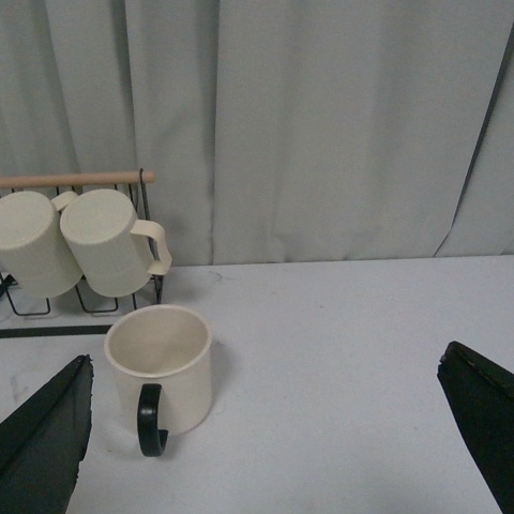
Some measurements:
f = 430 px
Tell the distance of the fingers tips to the cup at (157, 345).
a: 117.5 centimeters
b: 18.9 centimeters
c: 63.9 centimeters
d: 34.8 centimeters
d: 34.8 centimeters
